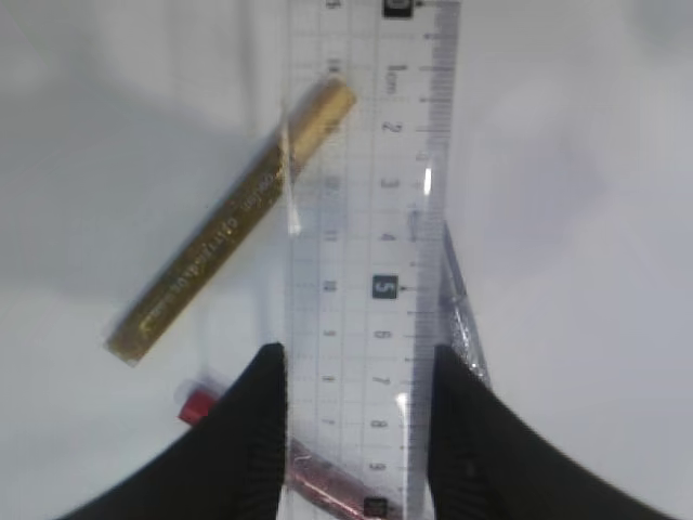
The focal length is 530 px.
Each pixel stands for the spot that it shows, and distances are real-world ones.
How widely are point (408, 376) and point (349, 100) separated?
6.0cm

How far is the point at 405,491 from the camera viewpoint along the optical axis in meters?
0.121

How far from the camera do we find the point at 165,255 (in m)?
0.204

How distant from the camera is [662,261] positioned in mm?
228

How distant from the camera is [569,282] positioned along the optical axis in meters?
0.224

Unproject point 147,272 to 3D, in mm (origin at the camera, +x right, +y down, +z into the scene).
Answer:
(-76, 11, 204)

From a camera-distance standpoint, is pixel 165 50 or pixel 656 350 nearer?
pixel 165 50

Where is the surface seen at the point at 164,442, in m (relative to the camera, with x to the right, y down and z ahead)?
(-0.073, 0.079, 0.214)

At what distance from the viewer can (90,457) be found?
21.1 cm

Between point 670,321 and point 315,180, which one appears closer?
point 315,180

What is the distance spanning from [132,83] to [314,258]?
124 mm

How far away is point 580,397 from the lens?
23.2cm

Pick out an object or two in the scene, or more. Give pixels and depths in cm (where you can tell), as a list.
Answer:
- gold glitter-glue tube (233, 222): 19.4 cm
- clear plastic ruler (368, 217)

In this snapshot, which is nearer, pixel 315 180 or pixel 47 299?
pixel 315 180

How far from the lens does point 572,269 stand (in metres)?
0.223

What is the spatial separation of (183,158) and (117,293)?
57mm

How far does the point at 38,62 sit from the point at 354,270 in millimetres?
152

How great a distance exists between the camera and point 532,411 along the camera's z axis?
231mm
